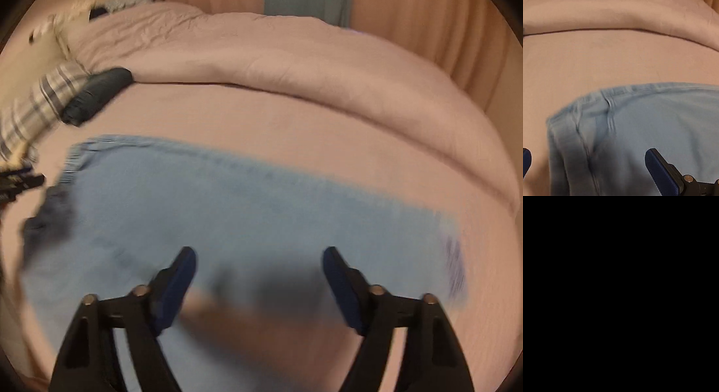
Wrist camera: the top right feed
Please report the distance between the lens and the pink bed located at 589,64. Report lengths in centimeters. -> Roughly 22.3 centimeters
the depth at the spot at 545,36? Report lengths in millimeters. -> Roughly 266 millimeters
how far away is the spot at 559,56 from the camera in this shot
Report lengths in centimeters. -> Roughly 22.7 centimeters
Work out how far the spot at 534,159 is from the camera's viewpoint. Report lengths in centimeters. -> Roughly 12.1 centimeters
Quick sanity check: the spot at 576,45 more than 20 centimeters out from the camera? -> Yes
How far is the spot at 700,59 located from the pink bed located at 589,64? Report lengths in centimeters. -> Roughly 26.2 centimeters
